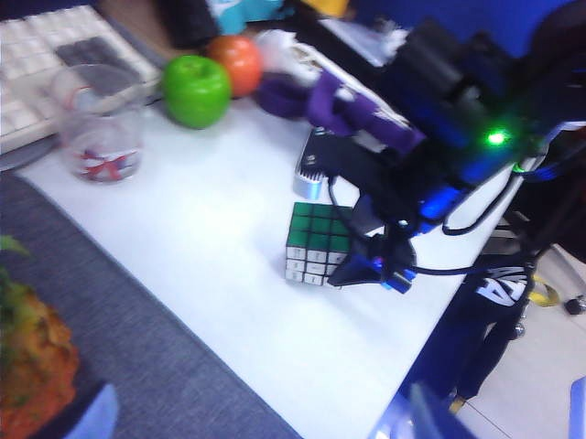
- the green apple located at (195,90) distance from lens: 18.3in
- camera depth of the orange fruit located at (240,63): 20.6in
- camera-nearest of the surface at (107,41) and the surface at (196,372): the surface at (196,372)
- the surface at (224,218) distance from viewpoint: 17.4in
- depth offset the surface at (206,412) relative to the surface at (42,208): -2.3in
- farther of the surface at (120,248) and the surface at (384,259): the surface at (120,248)
